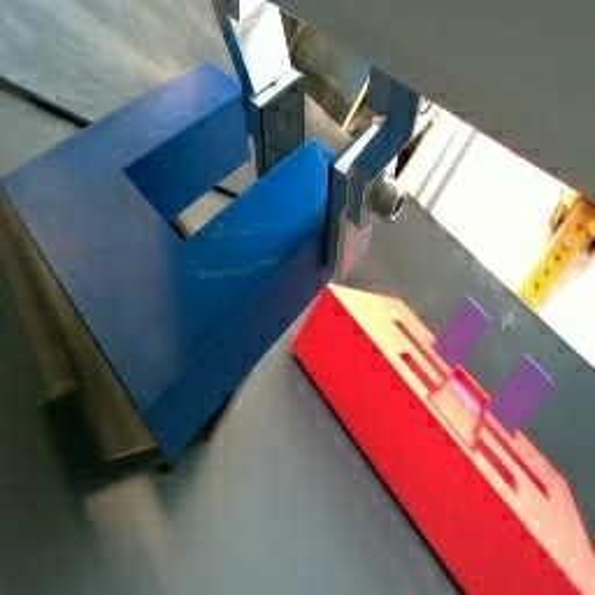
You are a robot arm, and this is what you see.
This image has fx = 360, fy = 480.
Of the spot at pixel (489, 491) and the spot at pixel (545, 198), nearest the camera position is the spot at pixel (489, 491).
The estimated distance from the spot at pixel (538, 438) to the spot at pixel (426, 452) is 31.4 centimeters.
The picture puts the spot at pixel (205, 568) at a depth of 13.4 centimeters.
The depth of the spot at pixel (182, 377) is 14.8 centimeters.
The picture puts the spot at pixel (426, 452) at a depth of 23.9 centimeters.
